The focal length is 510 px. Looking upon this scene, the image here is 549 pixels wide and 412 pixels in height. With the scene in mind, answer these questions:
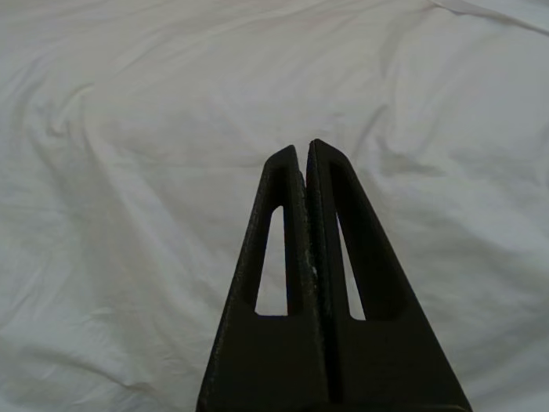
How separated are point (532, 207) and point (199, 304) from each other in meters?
0.295

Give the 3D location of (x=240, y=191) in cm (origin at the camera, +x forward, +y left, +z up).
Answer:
(45.1, 3.0, 1.3)

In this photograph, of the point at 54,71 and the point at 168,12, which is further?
the point at 168,12

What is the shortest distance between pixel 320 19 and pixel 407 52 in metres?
0.138

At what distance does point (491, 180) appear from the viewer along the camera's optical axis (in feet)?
1.392

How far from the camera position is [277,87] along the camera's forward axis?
47.9 cm

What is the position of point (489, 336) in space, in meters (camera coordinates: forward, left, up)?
(0.441, -0.184, -0.111)

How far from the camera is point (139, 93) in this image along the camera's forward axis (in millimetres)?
494

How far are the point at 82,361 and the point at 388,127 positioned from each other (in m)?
0.352

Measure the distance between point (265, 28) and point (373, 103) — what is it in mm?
193

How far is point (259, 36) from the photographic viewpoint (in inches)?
21.90

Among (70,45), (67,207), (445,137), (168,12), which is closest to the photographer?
(445,137)

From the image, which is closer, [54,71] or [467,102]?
[467,102]

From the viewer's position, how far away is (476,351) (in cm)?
44.7

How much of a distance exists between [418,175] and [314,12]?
300 millimetres

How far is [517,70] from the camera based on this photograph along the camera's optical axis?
0.466m

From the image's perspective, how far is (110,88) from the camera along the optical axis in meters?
0.501

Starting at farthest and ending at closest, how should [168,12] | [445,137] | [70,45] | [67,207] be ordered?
[168,12]
[70,45]
[67,207]
[445,137]

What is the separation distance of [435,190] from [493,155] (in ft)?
0.189

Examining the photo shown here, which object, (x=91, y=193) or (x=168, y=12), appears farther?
(x=168, y=12)

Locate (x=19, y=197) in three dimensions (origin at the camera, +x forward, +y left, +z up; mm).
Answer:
(485, 249, 8)

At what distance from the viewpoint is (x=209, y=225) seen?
0.451 m

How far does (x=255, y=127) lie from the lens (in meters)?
0.461
